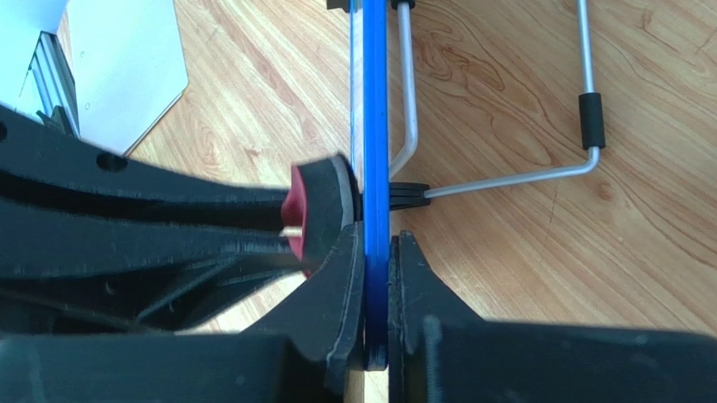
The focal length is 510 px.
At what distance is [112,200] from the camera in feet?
0.550

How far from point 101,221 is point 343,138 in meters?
0.229

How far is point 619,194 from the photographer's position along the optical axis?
240mm

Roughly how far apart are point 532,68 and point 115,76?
1.874 ft

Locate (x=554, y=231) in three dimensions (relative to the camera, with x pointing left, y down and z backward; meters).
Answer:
(-0.101, 0.016, -0.261)

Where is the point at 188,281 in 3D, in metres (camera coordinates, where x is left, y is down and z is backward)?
(0.059, 0.028, -0.182)

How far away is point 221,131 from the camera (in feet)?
1.593

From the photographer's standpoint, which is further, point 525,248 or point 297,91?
point 297,91

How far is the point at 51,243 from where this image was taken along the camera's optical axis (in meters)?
0.150

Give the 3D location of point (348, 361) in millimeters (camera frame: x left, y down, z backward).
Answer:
(1, 20, -65)

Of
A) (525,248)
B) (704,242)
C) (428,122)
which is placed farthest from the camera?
(428,122)

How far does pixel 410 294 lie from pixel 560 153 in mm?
197

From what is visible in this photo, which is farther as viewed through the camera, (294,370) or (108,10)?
(108,10)

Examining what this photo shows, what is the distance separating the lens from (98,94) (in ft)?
2.279

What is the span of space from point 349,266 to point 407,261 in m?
0.013

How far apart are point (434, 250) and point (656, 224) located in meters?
0.123

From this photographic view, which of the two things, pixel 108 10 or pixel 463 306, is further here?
pixel 108 10

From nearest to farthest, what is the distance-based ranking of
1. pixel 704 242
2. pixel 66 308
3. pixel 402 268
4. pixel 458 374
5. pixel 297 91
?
pixel 458 374 → pixel 402 268 → pixel 66 308 → pixel 704 242 → pixel 297 91

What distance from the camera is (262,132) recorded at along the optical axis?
0.439 meters

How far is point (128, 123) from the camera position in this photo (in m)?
0.622

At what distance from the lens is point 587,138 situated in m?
0.245

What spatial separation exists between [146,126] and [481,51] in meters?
0.429

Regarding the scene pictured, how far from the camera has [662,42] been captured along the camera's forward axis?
230mm
